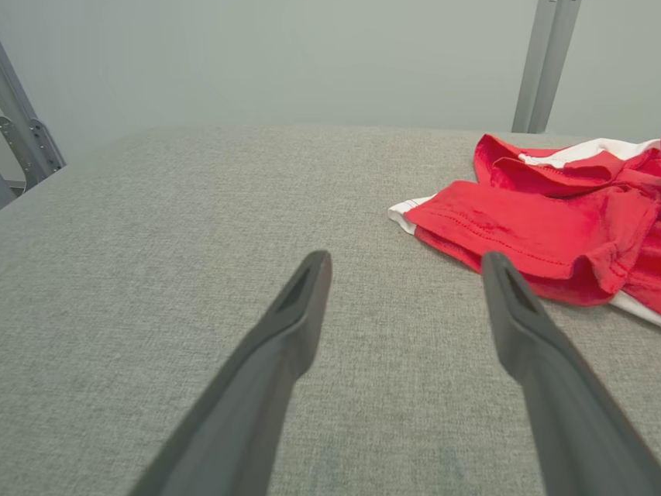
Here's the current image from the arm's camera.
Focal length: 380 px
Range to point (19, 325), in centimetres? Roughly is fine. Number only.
21
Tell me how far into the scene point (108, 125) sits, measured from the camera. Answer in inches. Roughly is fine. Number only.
30
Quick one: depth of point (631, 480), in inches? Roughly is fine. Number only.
2
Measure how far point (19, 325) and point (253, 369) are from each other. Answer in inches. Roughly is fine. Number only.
8
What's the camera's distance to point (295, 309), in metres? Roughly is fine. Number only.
0.09
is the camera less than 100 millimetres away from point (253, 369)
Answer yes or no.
Yes
